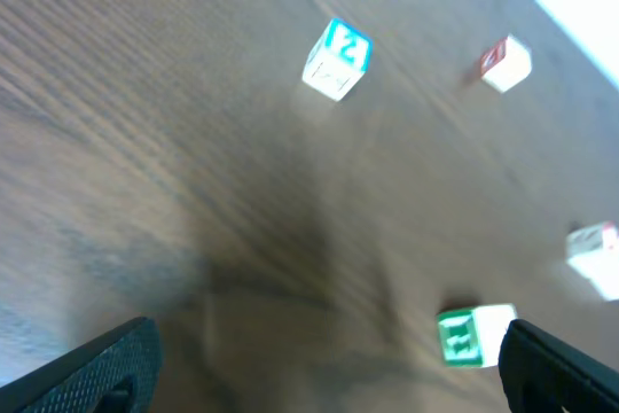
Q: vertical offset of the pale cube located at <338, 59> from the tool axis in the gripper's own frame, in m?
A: up 0.054 m
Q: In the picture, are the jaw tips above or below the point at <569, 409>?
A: above
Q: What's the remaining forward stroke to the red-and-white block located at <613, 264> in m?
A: 0.175 m
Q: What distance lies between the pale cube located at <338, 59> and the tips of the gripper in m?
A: 0.169 m
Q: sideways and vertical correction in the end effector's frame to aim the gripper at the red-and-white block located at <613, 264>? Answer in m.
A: right 0.230 m, then down 0.099 m
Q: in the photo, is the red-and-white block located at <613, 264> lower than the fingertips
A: no
